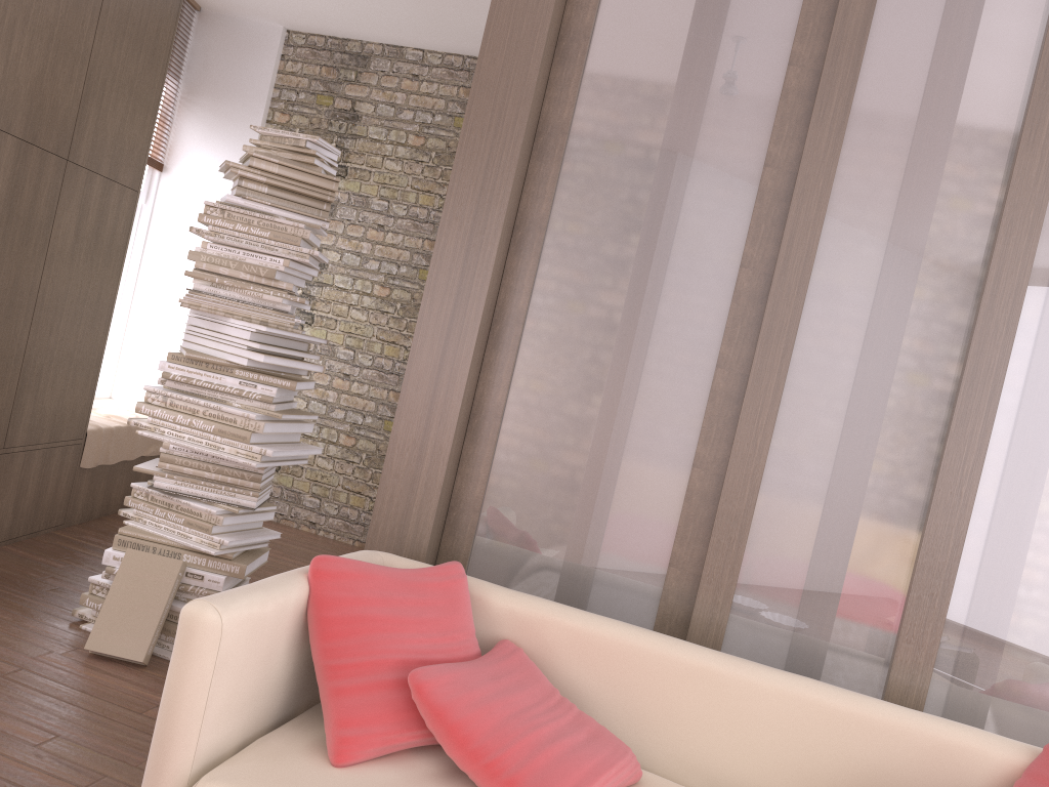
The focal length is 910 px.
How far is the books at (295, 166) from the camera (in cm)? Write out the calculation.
Opposite edges: (242, 157), (338, 180)
Physical size ≈ 39.8 cm
Size in pixels = √((338 − 242)² + (180 − 157)²) = 99 px
Distance from the camera = focal length × physical size ÷ size in pixels = 910 × 39.8 ÷ 99 = 365.8 cm
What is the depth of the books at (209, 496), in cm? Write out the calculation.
Opposite edges: (151, 485), (271, 494)
Physical size ≈ 48.8 cm
Size in pixels = √((271 − 151)² + (494 − 485)²) = 120 px
Distance from the camera = focal length × physical size ÷ size in pixels = 910 × 48.8 ÷ 120 = 370.1 cm
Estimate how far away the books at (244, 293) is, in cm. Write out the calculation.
Opposite edges: (193, 283), (310, 309)
Physical size ≈ 49.1 cm
Size in pixels = √((310 − 193)² + (309 − 283)²) = 120 px
Distance from the camera = focal length × physical size ÷ size in pixels = 910 × 49.1 ÷ 120 = 372.3 cm
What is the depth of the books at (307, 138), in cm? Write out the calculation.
Opposite edges: (251, 127), (341, 151)
Physical size ≈ 37.7 cm
Size in pixels = √((341 − 251)² + (151 − 127)²) = 93 px
Distance from the camera = focal length × physical size ÷ size in pixels = 910 × 37.7 ÷ 93 = 368.9 cm
